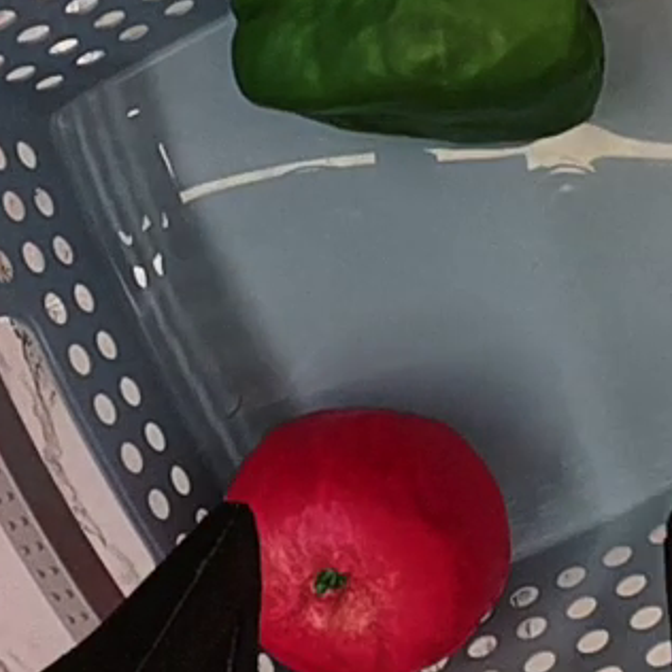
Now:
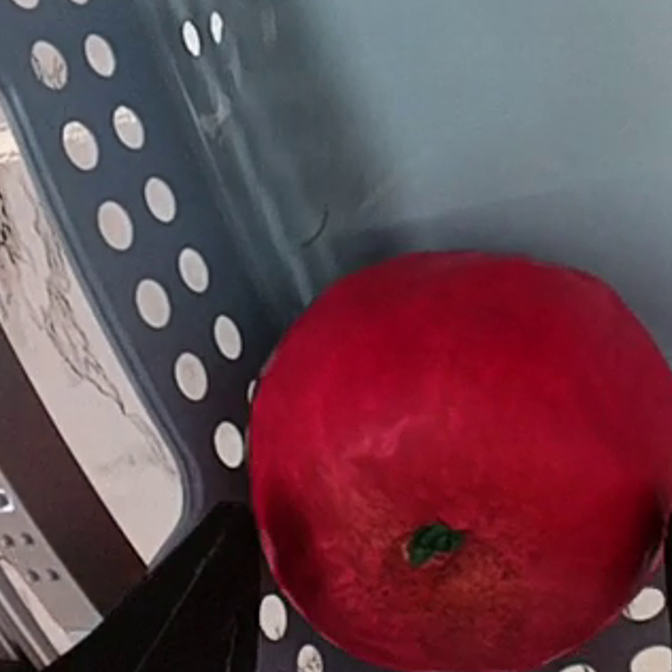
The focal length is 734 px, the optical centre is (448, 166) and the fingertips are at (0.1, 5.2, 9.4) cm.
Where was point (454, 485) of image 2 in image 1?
[336, 545]
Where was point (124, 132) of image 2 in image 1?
[104, 349]
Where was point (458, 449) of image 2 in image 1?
[338, 524]
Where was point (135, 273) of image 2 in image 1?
[119, 439]
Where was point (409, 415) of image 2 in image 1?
[309, 506]
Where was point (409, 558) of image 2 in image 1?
[315, 591]
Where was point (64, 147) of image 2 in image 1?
[70, 362]
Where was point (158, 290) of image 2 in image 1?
[134, 449]
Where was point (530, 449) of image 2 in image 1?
[384, 524]
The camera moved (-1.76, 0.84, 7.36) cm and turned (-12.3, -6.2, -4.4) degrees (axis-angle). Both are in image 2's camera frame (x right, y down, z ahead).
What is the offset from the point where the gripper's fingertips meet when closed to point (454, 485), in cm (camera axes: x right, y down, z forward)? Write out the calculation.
In image 1: (336, 545)
Lens distortion: too large to triangulate
Depth by eye ≈ 8.8 cm
Right of the camera ≈ 0.1 cm
Down from the camera ≈ 4.1 cm
Offset = (right, down, depth) - fingertips = (0.1, 4.1, 8.8) - (0.1, 5.2, 9.4) = (0.0, -1.1, -0.6) cm
If I closed now, would that point be between the fingertips? maybe
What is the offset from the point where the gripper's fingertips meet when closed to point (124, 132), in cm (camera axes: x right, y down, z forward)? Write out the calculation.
In image 1: (104, 349)
Lens distortion: too large to triangulate
Depth by eye ≈ 12.1 cm
Right of the camera ≈ -5.7 cm
Down from the camera ≈ -0.6 cm
Offset = (right, down, depth) - fingertips = (-5.7, -0.6, 12.1) - (0.1, 5.2, 9.4) = (-5.8, -5.8, 2.7) cm
If I closed now, would that point be between the fingertips? no
